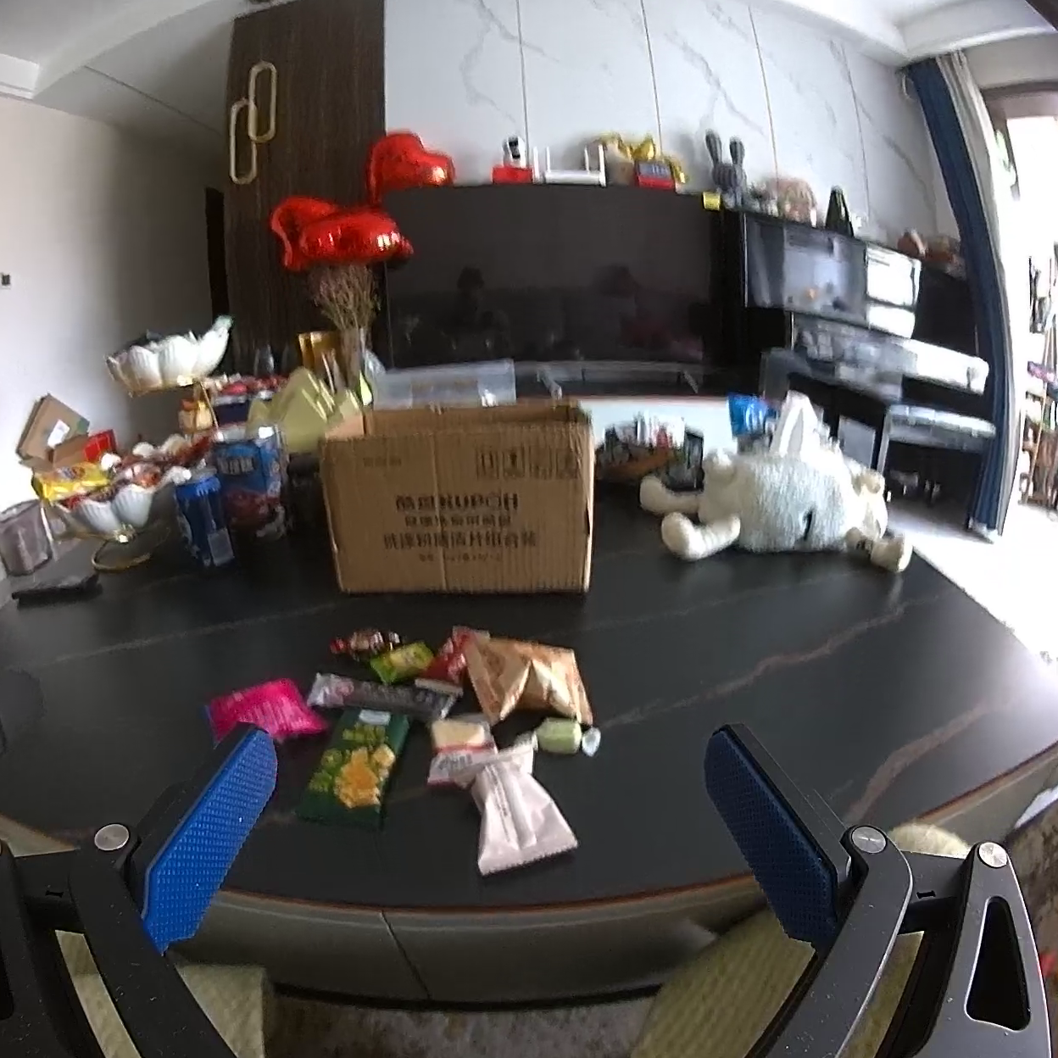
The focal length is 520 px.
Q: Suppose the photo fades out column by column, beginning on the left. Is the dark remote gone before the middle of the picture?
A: Yes.
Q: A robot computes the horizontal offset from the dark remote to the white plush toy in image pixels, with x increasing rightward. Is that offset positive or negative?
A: Positive.
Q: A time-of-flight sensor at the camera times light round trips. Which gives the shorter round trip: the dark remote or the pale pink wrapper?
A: The pale pink wrapper.
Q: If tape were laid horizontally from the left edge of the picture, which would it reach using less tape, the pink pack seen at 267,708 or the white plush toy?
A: The pink pack.
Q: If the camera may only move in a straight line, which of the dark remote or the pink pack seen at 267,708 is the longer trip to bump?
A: The dark remote.
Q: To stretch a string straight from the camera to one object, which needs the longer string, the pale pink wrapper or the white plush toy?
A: The white plush toy.
